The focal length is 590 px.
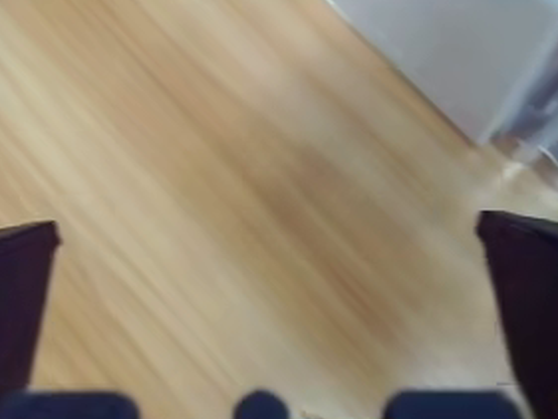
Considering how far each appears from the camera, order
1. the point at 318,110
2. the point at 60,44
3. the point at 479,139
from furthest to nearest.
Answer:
the point at 60,44, the point at 318,110, the point at 479,139

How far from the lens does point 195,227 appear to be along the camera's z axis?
0.317 meters

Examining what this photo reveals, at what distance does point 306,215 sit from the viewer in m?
0.309

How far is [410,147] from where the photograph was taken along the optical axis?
305 mm

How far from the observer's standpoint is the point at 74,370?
0.317m

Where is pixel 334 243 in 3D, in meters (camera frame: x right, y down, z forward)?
(0.029, 0.018, 0.304)

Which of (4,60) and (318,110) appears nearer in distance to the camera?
(318,110)

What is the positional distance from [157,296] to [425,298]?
0.461 ft

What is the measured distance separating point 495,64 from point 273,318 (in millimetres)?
161

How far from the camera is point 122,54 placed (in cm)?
33.8

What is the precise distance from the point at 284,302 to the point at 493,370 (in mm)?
107

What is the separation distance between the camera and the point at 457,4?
205 mm

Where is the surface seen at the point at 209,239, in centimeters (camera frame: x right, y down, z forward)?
(-3.7, 1.6, 31.5)

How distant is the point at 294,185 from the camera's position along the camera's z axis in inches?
12.27

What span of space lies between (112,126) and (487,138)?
19.8cm

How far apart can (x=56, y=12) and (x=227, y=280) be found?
7.37 inches

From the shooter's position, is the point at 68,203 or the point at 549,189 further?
the point at 68,203

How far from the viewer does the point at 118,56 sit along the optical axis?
0.338m

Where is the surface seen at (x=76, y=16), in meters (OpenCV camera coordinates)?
(-0.117, -0.111, 0.346)

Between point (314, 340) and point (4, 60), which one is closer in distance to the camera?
point (314, 340)

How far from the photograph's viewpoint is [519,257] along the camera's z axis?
110mm

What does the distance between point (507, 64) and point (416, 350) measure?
0.146 meters

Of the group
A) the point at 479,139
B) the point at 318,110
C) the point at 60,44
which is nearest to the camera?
the point at 479,139
